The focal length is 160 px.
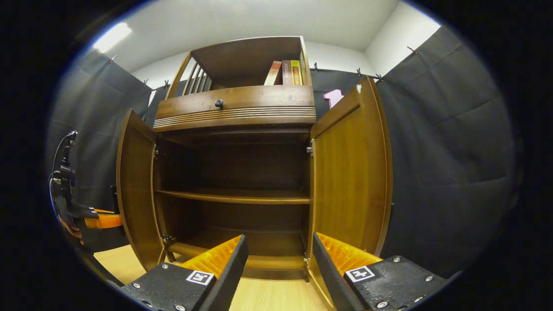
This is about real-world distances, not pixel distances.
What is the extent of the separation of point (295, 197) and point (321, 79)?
1.053 m

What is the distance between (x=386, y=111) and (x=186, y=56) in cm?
137.5

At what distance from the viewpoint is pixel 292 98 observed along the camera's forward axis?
1.464ft

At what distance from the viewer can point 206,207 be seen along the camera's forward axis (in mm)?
828

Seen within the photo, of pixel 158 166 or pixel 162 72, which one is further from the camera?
pixel 162 72

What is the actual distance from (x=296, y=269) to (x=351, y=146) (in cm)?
52.9

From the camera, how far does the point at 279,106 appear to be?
44.1cm

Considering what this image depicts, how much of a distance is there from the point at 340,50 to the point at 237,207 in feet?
8.347

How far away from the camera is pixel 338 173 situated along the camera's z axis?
271 mm

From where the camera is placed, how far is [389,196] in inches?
5.20

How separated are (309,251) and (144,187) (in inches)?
22.81

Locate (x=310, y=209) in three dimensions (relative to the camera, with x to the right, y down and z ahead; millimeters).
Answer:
(100, 179, 430)

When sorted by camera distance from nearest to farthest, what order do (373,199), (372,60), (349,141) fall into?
(373,199) < (349,141) < (372,60)

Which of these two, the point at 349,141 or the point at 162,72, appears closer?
the point at 349,141

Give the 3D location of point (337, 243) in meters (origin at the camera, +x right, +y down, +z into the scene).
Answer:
(0.053, 0.086, 0.111)

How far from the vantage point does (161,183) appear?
19.41 inches

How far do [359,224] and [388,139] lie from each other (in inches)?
5.26

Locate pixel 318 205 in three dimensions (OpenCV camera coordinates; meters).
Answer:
(0.107, 0.144, 0.375)

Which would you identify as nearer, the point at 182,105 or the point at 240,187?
the point at 182,105

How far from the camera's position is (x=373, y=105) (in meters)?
0.156

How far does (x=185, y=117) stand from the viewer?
17.65 inches

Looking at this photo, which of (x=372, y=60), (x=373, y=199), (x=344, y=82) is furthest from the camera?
(x=372, y=60)

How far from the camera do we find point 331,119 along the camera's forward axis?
0.297 m
